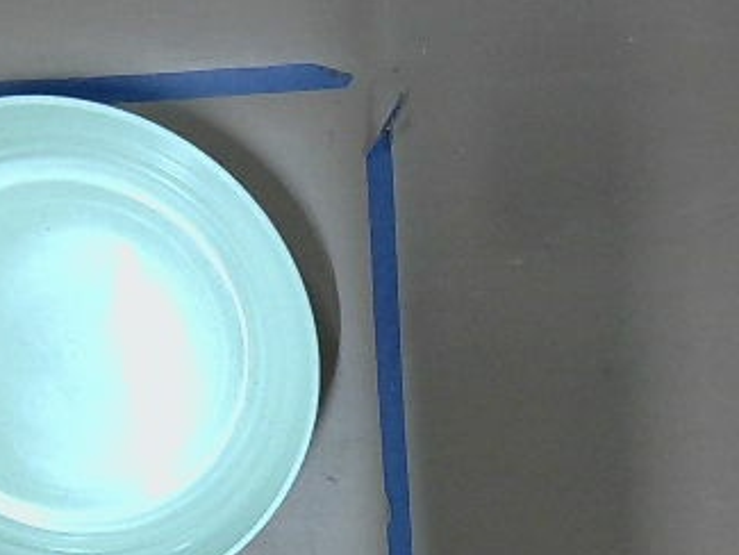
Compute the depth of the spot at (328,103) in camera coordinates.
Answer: approximately 40.0 cm
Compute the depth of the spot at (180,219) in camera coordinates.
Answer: approximately 40.2 cm
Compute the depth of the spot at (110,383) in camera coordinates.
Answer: approximately 41.9 cm
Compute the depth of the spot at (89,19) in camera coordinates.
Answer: approximately 39.5 cm
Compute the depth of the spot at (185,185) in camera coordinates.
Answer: approximately 39.6 cm
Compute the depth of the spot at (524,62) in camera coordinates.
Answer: approximately 39.5 cm
